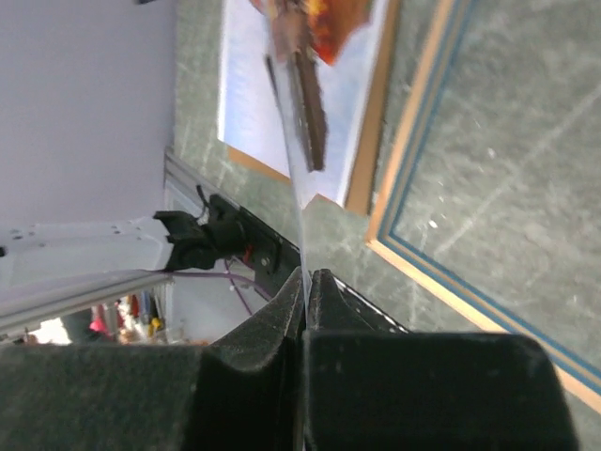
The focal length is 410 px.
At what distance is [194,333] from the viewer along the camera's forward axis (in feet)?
3.120

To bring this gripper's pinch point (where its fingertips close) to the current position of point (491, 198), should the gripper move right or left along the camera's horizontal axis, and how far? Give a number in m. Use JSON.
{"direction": "right", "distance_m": 0.171}

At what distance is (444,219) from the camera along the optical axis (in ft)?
1.329

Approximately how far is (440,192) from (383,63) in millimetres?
149

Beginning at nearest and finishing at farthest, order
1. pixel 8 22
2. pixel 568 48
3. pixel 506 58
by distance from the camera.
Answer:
pixel 568 48 → pixel 506 58 → pixel 8 22

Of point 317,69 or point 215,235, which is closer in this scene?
point 317,69

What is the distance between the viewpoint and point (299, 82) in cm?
52.4

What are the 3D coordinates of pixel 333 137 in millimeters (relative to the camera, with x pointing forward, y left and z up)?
(496, -41, 107)

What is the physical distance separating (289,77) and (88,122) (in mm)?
414

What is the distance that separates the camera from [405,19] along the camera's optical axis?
1.298ft

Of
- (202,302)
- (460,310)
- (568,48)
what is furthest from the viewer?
(202,302)

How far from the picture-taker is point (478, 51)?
0.348m

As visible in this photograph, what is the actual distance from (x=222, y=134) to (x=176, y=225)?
18.3cm

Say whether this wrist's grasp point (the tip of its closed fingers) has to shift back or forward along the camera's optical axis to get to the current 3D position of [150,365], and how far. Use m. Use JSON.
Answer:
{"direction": "back", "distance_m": 0.116}

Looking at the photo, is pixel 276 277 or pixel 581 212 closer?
pixel 581 212

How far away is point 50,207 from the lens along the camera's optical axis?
76.8 centimetres

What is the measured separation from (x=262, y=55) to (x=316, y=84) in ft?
0.387

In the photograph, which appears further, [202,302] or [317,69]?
[202,302]

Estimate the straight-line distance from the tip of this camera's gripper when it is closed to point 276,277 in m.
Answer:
0.500

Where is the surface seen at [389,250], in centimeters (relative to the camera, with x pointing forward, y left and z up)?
(45.0, -10.0, -2.8)

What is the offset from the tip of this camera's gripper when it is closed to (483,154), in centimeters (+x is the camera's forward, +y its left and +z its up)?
(21.3, -16.3, 8.3)

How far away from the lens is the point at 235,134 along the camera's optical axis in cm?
66.3

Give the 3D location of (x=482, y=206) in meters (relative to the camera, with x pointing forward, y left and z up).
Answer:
(0.372, -0.172, 0.018)

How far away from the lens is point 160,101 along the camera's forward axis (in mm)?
801

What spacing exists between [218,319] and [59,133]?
1.454ft

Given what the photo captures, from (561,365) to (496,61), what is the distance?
272 mm

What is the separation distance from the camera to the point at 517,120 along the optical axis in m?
0.334
